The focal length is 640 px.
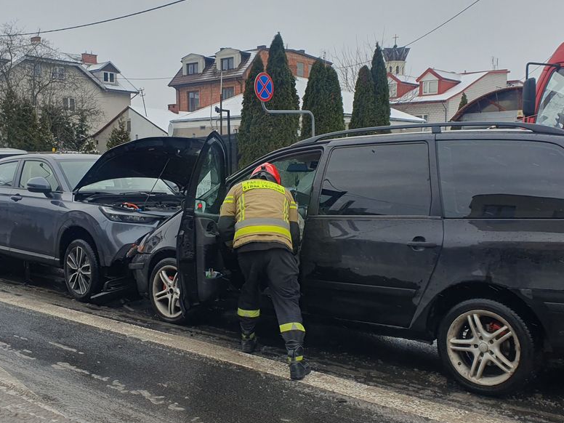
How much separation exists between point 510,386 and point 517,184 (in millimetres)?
1342

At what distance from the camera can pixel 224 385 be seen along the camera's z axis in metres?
4.58

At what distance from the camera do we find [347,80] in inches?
1690

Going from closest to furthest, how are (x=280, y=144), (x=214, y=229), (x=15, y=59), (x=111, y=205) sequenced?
(x=214, y=229), (x=111, y=205), (x=280, y=144), (x=15, y=59)

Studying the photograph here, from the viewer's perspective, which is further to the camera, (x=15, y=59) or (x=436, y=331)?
(x=15, y=59)

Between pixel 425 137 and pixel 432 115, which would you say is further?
pixel 432 115

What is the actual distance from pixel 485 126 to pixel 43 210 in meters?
5.27

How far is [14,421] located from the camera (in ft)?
12.7

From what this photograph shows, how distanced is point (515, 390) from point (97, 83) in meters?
52.0

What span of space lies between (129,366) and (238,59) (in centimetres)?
4832

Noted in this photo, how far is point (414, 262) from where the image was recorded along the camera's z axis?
460cm

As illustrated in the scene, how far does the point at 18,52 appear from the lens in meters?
40.4

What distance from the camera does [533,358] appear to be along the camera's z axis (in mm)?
4203

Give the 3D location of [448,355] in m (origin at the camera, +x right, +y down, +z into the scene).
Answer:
(1.17, 1.01, 4.50)

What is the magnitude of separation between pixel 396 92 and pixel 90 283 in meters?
47.3

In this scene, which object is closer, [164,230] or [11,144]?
[164,230]

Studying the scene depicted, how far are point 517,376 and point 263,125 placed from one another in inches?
778

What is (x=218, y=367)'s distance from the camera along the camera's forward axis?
4.98 m

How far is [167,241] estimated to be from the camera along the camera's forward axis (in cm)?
609

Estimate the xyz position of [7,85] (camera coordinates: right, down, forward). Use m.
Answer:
(-16.89, -7.76, 38.84)

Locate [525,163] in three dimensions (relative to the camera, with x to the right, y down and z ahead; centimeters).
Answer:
(164, -32, 436)

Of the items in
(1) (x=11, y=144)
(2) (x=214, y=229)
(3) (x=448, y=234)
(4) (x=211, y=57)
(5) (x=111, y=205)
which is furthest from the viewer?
(4) (x=211, y=57)

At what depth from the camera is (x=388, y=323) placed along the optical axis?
15.7 ft
